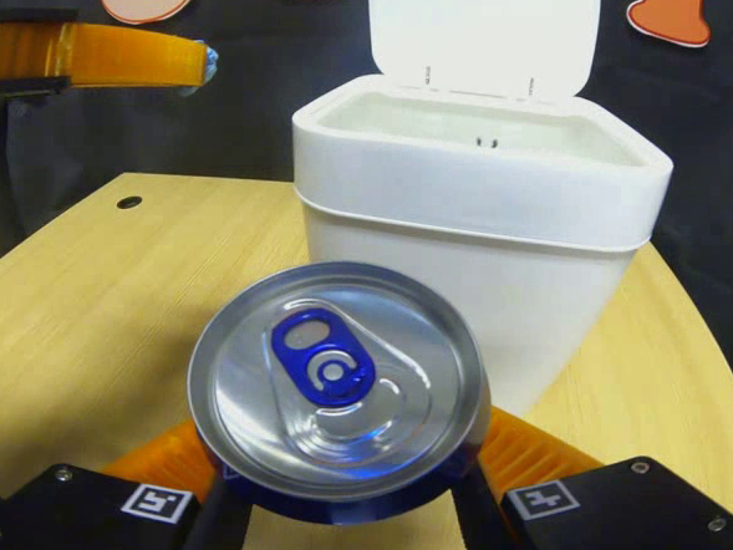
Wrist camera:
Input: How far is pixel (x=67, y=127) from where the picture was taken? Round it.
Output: 0.67 meters.
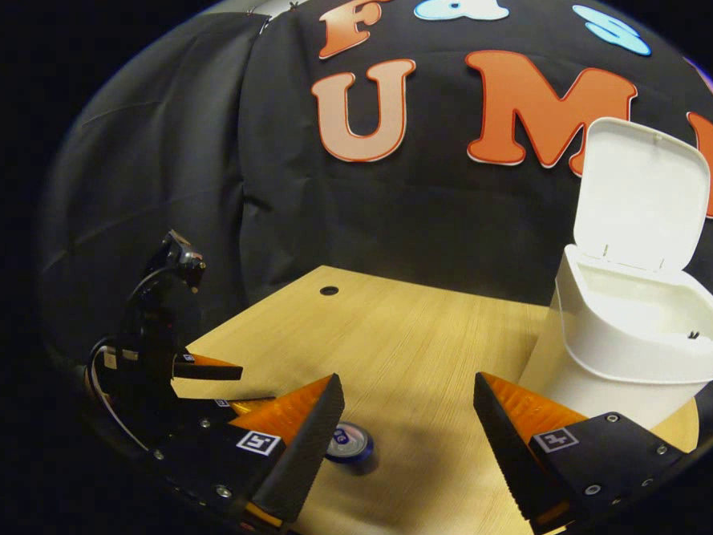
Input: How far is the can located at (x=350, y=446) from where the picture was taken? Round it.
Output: 0.21 meters.
